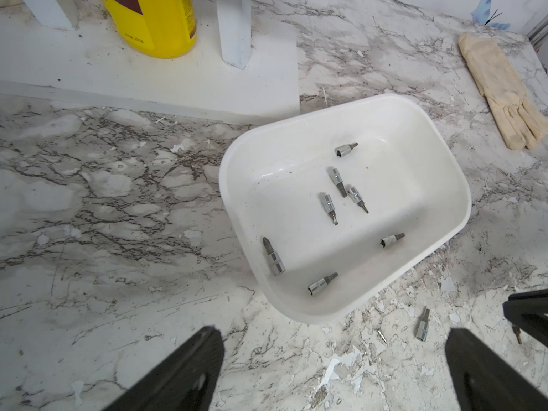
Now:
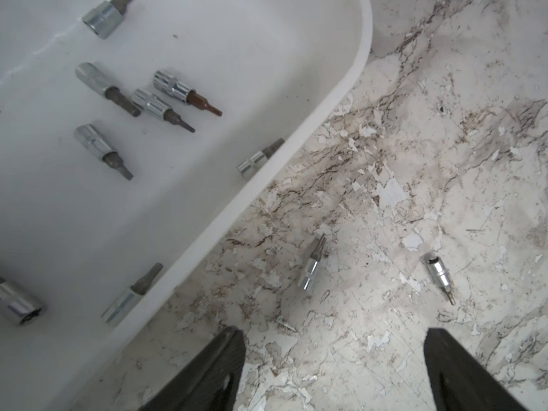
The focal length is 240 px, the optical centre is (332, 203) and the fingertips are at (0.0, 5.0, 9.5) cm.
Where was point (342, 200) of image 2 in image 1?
[422, 277]
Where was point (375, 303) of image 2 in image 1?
[429, 346]
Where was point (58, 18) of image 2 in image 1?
[328, 145]
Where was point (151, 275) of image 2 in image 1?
[333, 275]
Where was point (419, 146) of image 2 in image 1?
[465, 264]
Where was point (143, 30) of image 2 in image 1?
[354, 160]
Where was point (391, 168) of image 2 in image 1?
[450, 270]
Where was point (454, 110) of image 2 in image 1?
[486, 252]
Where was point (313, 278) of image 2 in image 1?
[401, 315]
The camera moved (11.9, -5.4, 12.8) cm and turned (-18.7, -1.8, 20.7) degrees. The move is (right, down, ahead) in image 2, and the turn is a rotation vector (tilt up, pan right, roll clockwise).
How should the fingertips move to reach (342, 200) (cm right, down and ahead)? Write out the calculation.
Same point in image 1: (422, 277)
Lens distortion: small
Without the rotation = (422, 277) rotated by (18.7, 1.8, -20.7) degrees = (435, 161)
Shift in x = 435 - 342 = 93 px
Pixels from centre = 435 - 332 = 103 px
Depth = (focal length * move right - pixels from centre * move ahead) / shift = (240 * 11.9 - 103 * 12.8) / 93 = (2856 - 1318.4) / 93 = 1537.6 / 93 = 16.5 cm
Right of the camera = (x - centre x) * depth / focal length = (342 - 332) * 16.5 / 240 = 0.7 cm
Down from the camera = (y - centre y) * depth / focal length = (200 - 203) * 16.5 / 240 = -0.2 cm
Offset = (right, down, depth) - fingertips = (0.7, -0.2, 16.5) - (0.0, 5.0, 9.5) = (0.7, -5.2, 7.0) cm
If I closed now, would that point be between the fingertips? no
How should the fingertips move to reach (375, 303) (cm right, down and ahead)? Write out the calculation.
Same point in image 1: (429, 346)
Lens distortion: small
Without the rotation = (429, 346) rotated by (18.7, 1.8, -20.7) degrees = (455, 218)
Shift in y = 218 - 303 = -85 px
Pixels from centre = 218 - 203 = 15 px
Depth = (focal length * move down - pixels from centre * move ahead) / shift = (240 * (-5.4) - 15 * 12.8) / (-85) = (-1296 - 192) / (-85) = -1488 / (-85) = 17.5 cm
Right of the camera ~ 3.1 cm
Down from the camera ~ 6.8 cm
Offset = (right, down, depth) - fingertips = (3.1, 6.8, 17.5) - (0.0, 5.0, 9.5) = (3.1, 1.8, 8.0) cm
If I closed now, would that point be between the fingertips? no
